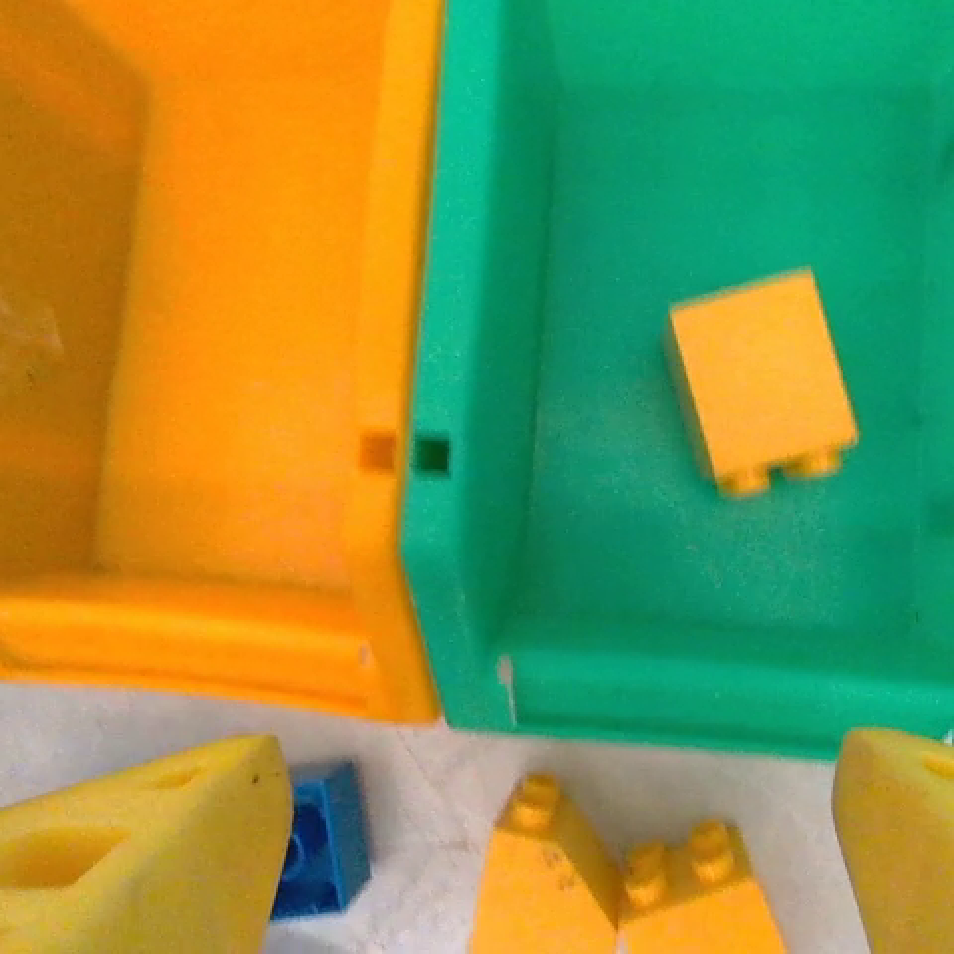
Interpolating halfway from the blue brick at (328, 865) toward the yellow brick at (696, 899), is the new point to the left or right of where you started? right
Asked to hand over the left-hand one of the two as seen in the picture, which would you give, the blue brick at (328, 865) or the yellow brick at (696, 899)? the blue brick
Relative to the orange square brick at (758, 376), is the camera's pointing error a rightward one? no
